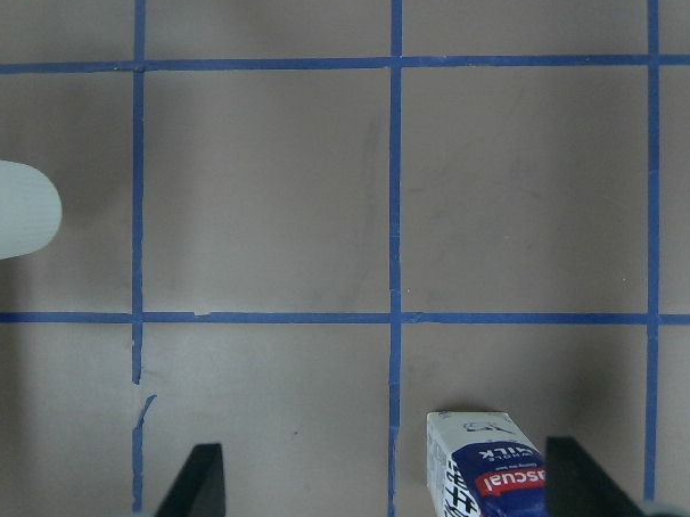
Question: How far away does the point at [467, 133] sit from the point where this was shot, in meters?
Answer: 0.49 meters

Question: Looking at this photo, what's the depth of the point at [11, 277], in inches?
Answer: 20 inches

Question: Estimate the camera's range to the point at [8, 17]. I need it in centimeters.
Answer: 50 centimeters

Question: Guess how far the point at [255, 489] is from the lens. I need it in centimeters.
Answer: 50 centimeters

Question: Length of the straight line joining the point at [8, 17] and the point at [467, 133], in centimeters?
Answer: 45 centimeters

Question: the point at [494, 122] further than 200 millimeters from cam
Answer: Yep

